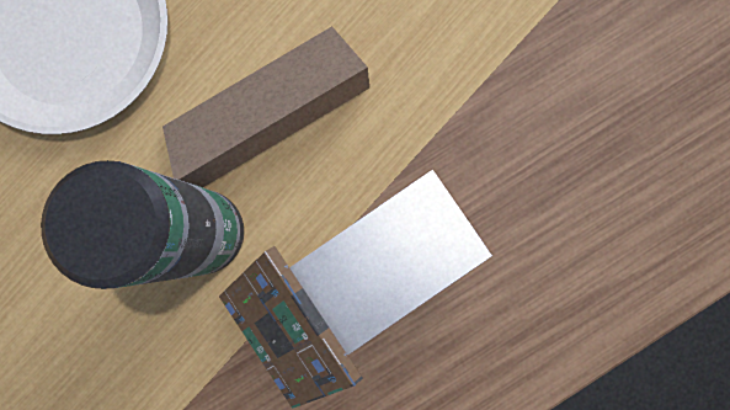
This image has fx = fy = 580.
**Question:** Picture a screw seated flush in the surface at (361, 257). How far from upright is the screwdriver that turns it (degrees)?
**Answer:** 0

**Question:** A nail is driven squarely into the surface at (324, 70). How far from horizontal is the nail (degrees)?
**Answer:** 47

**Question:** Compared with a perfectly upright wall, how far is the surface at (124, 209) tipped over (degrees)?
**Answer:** 90

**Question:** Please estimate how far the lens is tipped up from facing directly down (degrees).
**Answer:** 5

